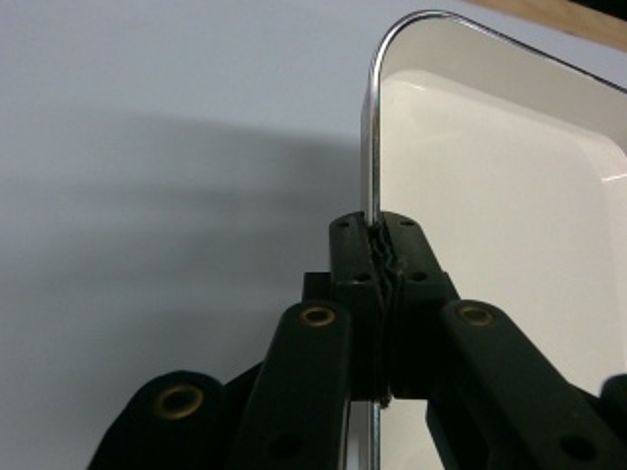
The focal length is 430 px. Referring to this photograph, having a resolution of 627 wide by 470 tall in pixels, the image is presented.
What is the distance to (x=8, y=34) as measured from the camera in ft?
0.670

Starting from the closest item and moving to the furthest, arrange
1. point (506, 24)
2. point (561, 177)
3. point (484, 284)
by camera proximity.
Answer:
point (484, 284) → point (561, 177) → point (506, 24)

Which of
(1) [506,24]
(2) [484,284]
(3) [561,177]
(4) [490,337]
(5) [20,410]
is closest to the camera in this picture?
(4) [490,337]

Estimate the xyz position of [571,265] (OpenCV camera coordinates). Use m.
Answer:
(0.125, 0.015, 0.200)

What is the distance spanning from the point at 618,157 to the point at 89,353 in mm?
275

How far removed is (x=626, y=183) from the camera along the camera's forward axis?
0.730ft

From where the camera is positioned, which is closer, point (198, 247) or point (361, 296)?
point (361, 296)

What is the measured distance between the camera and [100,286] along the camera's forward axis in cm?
17.6

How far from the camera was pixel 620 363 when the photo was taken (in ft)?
0.639

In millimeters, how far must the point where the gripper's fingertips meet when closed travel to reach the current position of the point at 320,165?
139

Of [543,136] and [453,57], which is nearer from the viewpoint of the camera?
[453,57]

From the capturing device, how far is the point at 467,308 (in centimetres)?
7.5

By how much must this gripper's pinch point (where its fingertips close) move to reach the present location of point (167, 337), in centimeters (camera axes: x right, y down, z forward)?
(-7.4, 3.5, 6.4)

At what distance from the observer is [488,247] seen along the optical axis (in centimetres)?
18.7

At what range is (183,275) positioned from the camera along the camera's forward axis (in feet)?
0.622

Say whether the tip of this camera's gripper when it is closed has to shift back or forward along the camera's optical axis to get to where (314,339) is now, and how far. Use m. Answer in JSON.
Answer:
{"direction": "back", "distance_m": 0.044}

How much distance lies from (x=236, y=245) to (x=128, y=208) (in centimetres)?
5.0

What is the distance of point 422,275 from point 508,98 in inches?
6.36

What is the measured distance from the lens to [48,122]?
0.639 feet

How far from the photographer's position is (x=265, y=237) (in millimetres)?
212

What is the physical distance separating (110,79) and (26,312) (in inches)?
4.69

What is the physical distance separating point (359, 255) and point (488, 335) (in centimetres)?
3.4

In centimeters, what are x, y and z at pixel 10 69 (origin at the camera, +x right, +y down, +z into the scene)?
(-13.8, -7.5, 19.8)

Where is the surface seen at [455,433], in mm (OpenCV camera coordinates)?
(23, 33, 69)

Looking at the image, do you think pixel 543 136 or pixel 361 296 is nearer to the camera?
pixel 361 296

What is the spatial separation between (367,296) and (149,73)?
0.647ft

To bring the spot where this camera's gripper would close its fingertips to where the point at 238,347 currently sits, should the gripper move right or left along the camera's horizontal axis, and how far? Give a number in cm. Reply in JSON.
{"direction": "left", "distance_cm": 4.7}
